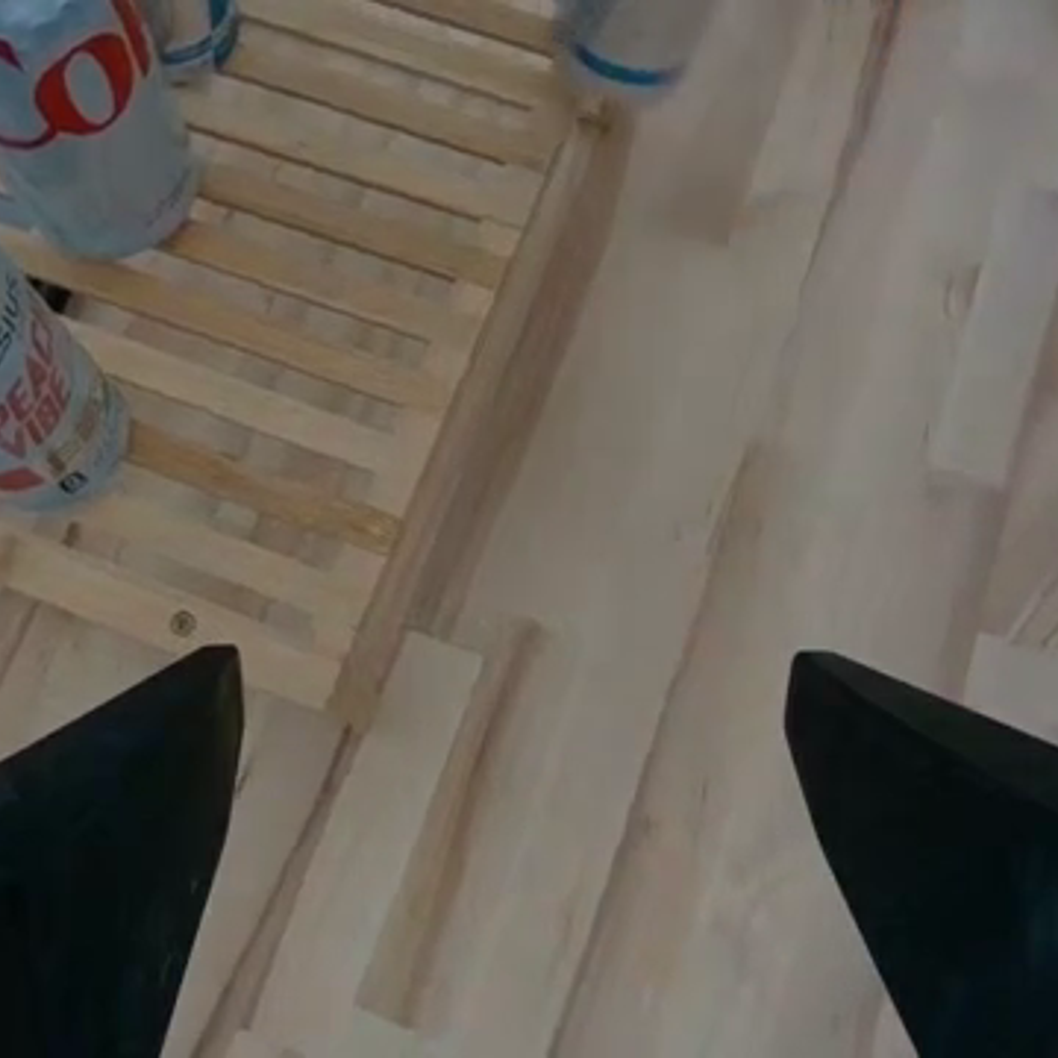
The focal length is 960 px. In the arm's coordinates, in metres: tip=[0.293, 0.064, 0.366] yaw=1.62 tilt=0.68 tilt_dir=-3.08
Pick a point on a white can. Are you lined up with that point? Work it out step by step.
White can: pixel (618, 60)
Going straight down, the gripper lands at: (489, 826)
Error right in the picture ≈ 0.046 m
Error up in the picture ≈ 0.248 m
Picture right, in the arm's axes = (cos(yaw), sin(yaw)) = (cos(1.62), sin(1.62)) = (-0.049, 0.999)
Picture up, in the arm's axes = (-sin(yaw), cos(yaw)) = (-0.999, -0.049)
Move = error right × picture right + error up × picture up = 0.046 × (-0.049, 0.999) + 0.248 × (-0.999, -0.049) = (-0.250, 0.034) m
New position = tip + move = (0.293, 0.064) + (-0.250, 0.034) = (0.043, 0.098) m
Length of the move = √((-0.250)² + 0.034²) = 0.252 m
Lined up (within 0.02 m)? 0.252 ≥ 0.02, so no
